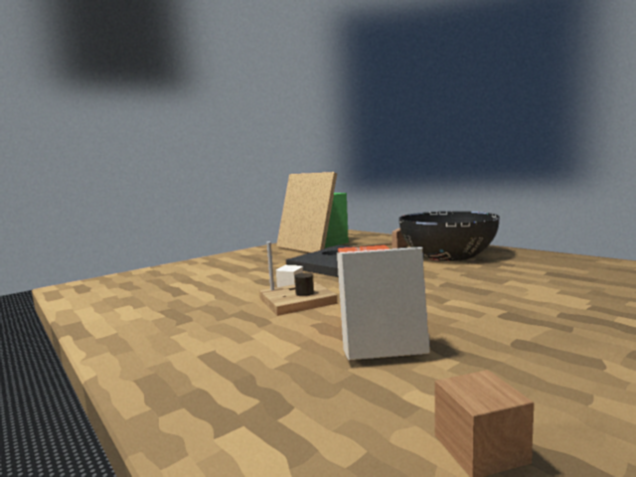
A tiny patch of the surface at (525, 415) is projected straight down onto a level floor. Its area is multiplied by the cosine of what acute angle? ~90 deg
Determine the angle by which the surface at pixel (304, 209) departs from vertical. ~18 deg
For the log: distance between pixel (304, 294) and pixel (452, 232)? ~23.6 centimeters
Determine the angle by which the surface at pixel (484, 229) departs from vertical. ~7 deg
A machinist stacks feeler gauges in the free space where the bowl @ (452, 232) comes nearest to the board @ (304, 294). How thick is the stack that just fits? ~17.8 centimeters
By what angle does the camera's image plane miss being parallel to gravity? ~10 deg
